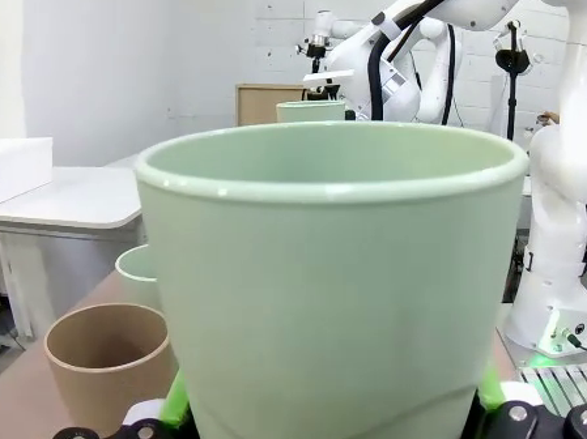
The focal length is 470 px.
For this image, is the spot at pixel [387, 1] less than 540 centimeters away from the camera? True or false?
True
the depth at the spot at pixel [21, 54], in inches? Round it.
~66 inches
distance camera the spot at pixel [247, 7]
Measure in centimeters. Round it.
~341 centimeters
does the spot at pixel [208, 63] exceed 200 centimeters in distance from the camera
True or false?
True
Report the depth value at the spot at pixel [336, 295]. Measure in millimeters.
~66 millimeters
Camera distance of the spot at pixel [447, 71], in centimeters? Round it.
~177 centimeters
